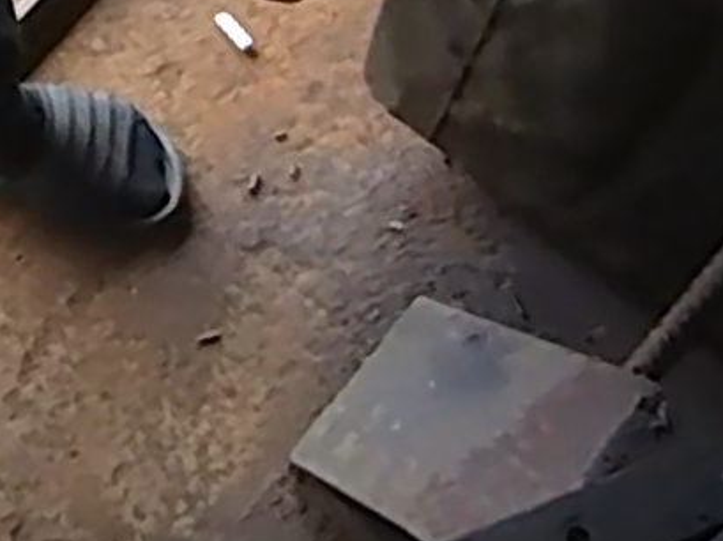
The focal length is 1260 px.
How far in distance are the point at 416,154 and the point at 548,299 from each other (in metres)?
0.16

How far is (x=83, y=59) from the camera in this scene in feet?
3.43

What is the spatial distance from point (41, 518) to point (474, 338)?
0.35 m

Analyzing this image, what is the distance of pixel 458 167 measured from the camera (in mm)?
1046

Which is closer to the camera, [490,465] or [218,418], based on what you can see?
[490,465]

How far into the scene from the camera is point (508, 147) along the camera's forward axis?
92.1 centimetres

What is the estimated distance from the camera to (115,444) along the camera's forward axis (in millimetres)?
955

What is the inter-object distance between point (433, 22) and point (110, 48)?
33.1 centimetres

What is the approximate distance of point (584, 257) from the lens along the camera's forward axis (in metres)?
1.02

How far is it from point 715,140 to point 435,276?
1.047 ft

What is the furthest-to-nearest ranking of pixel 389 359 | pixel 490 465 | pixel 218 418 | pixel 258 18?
pixel 258 18 > pixel 218 418 > pixel 389 359 > pixel 490 465

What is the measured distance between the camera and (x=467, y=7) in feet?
2.65

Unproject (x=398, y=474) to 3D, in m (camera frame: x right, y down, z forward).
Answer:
(0.023, 0.129, 0.809)

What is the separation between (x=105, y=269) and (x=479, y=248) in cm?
30.1

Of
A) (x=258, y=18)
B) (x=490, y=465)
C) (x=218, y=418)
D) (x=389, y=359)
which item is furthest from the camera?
(x=258, y=18)

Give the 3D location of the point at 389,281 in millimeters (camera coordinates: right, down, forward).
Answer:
(23, 9, 1017)

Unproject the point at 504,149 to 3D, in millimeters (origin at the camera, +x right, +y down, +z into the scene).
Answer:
(105, -89, 927)

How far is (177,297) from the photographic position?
996 mm

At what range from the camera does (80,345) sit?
974mm

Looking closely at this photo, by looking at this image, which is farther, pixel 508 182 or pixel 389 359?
pixel 508 182

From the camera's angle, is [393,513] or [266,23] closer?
[393,513]

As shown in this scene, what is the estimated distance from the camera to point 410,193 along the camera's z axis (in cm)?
103.9

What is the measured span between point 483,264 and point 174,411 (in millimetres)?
273
